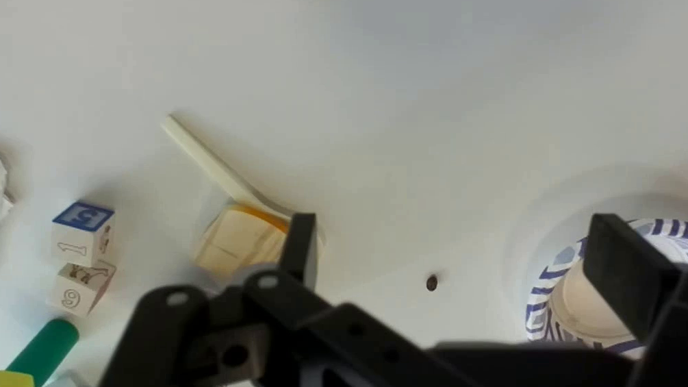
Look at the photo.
### From the camera's viewpoint, is the spot at pixel (592, 265) closer in than the spot at pixel (100, 332)?
yes

### From the camera's viewpoint, is the spot at pixel (679, 320) closer in than the spot at pixel (350, 223)?
yes

### Roughly how far is the spot at pixel (592, 265) from the spot at pixel (350, 223) in the actual scene? Tell me briefly.
Best guess: 22.3cm.

### Distance from camera to the spot at pixel (593, 103): does it exceed 10cm?
yes

### Estimate depth: the spot at pixel (427, 36). Tell me briefly.
Roughly 30.6cm.

### Estimate the camera's range to the spot at pixel (128, 44). Tell me briefly.
About 31.8cm from the camera.

